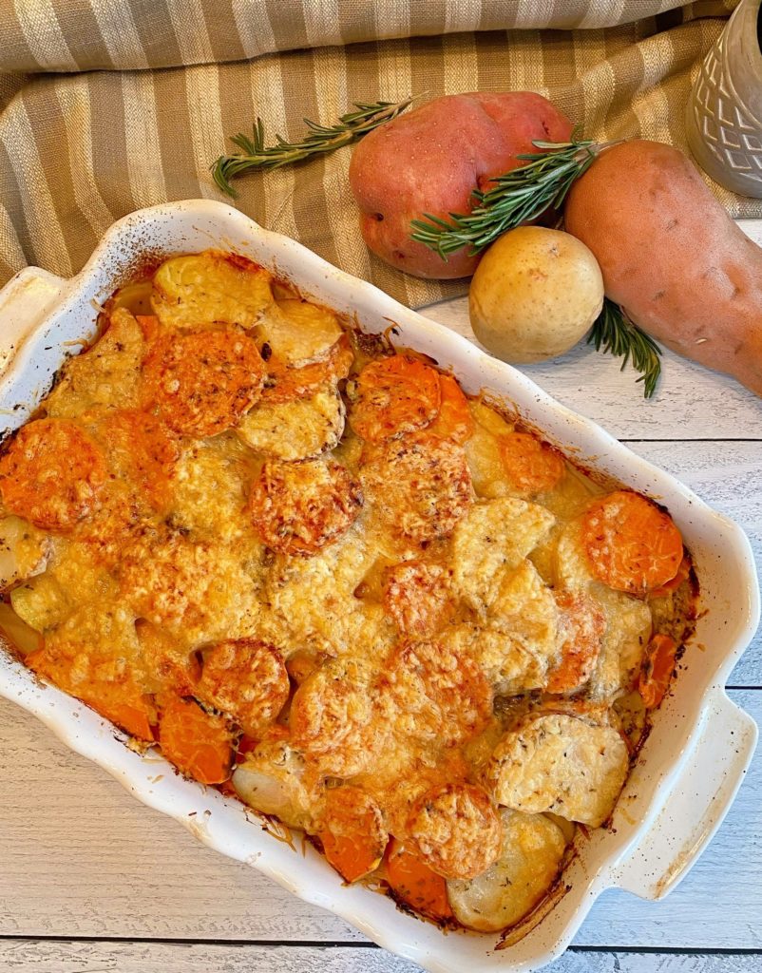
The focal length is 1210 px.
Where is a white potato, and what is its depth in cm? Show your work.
Location: (534, 294)
Edge pixels: (488, 350), (580, 240)
Apparent span = √((580 - 488)² + (350 - 240)²) = 143 px
Physical span ≈ 7.5 cm
Distance from the camera = focal length × physical span / apparent span = 1210 × 7.5 / 143 = 63.5 cm
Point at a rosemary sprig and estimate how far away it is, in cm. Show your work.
Location: (307, 144)
Edge pixels: (211, 171), (411, 99)
Apparent span = √((411 - 211)² + (171 - 99)²) = 213 px
Physical span ≈ 12.4 cm
Distance from the camera = focal length × physical span / apparent span = 1210 × 12.4 / 213 = 70.4 cm
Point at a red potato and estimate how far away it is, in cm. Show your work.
Location: (443, 169)
Edge pixels: (363, 236), (532, 93)
Apparent span = √((532 - 363)² + (236 - 93)²) = 221 px
Physical span ≈ 11.9 cm
Distance from the camera = focal length × physical span / apparent span = 1210 × 11.9 / 221 = 65.2 cm
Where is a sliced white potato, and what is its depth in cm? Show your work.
Location: (560, 768)
Edge pixels: (489, 764), (626, 772)
Apparent span = √((626 - 489)² + (772 - 764)²) = 137 px
Physical span ≈ 6.9 cm
Distance from the camera = focal length × physical span / apparent span = 1210 × 6.9 / 137 = 60.9 cm
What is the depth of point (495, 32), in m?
0.716
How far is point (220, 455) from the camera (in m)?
0.636
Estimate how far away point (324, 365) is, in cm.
63.8
